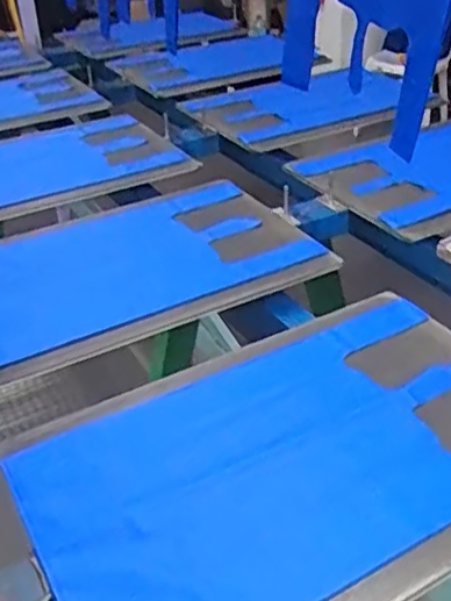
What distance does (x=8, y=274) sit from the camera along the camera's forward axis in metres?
1.15

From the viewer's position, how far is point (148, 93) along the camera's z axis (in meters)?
2.07

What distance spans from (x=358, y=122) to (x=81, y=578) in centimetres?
138.7

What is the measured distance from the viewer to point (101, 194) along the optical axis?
1482 millimetres

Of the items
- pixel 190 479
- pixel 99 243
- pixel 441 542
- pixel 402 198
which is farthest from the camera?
pixel 402 198

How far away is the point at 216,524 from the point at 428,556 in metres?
0.21

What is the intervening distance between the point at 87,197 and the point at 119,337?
54.9cm

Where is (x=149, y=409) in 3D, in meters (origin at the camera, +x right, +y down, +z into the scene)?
(-0.092, 0.132, 0.892)

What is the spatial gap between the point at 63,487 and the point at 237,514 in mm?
194

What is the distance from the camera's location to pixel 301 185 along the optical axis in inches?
57.94

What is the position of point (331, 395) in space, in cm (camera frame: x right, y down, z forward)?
(13.0, 11.6, 88.9)

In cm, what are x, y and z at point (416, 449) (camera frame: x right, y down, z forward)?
(21.8, 16.9, 83.2)

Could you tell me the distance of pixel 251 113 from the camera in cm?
171.8

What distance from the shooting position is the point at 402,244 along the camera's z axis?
4.182 ft

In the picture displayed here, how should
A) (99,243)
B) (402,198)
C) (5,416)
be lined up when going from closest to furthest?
(99,243), (402,198), (5,416)

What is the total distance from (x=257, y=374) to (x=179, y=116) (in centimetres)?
117.6

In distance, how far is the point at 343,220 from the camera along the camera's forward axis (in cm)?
134.5

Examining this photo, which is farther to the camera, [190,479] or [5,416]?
[5,416]

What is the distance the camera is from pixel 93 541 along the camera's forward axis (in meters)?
0.75

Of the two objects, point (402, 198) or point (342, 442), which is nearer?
point (342, 442)

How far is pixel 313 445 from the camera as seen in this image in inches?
32.81

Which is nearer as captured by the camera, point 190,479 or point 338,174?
point 190,479

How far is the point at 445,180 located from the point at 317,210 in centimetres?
28.2
